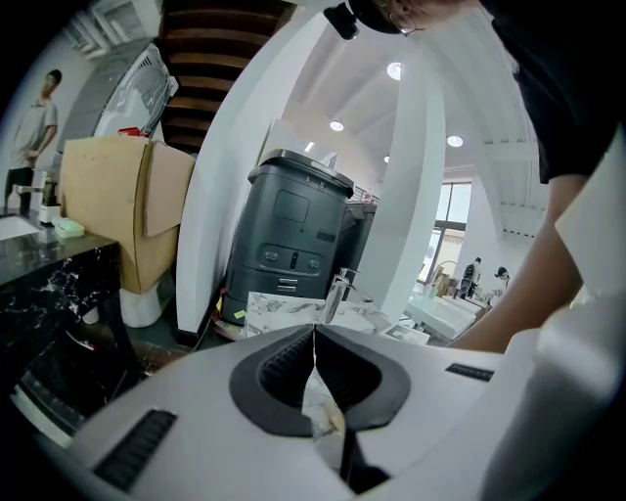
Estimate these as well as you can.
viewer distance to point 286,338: 8.4 centimetres
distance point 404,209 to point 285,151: 57.8 centimetres
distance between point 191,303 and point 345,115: 598.3 centimetres
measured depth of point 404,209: 57.9 centimetres
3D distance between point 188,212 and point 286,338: 61.5 centimetres
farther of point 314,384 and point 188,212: point 188,212
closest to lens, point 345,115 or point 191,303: point 191,303
